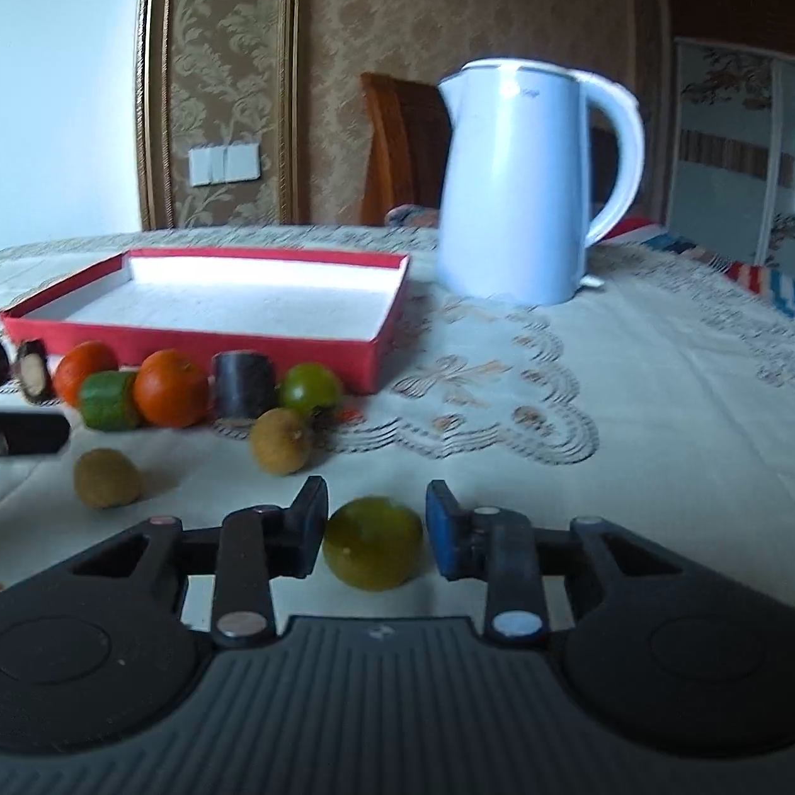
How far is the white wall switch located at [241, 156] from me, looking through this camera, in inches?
40.9 inches
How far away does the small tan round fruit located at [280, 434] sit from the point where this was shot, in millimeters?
206 millimeters
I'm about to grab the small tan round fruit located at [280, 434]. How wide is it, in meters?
0.028 meters
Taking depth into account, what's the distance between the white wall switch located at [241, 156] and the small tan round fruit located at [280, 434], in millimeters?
1048 millimeters
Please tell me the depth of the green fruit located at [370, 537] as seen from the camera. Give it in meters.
0.132 meters
